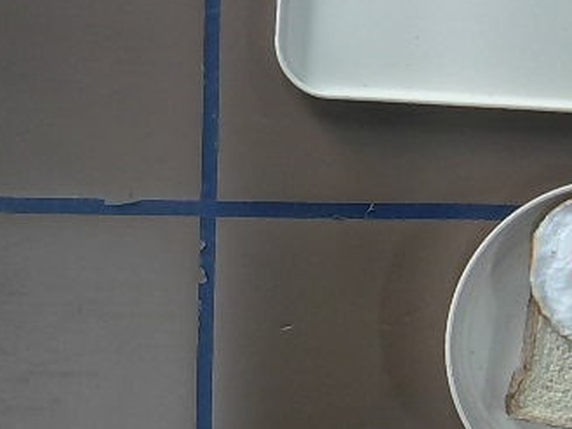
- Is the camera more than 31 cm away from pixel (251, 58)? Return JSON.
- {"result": true}
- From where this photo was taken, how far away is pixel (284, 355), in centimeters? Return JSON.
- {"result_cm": 50.6}
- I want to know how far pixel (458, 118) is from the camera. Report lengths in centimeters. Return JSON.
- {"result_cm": 51.2}
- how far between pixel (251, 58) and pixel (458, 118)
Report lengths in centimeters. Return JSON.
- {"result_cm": 13.4}
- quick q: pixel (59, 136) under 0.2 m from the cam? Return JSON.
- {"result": false}
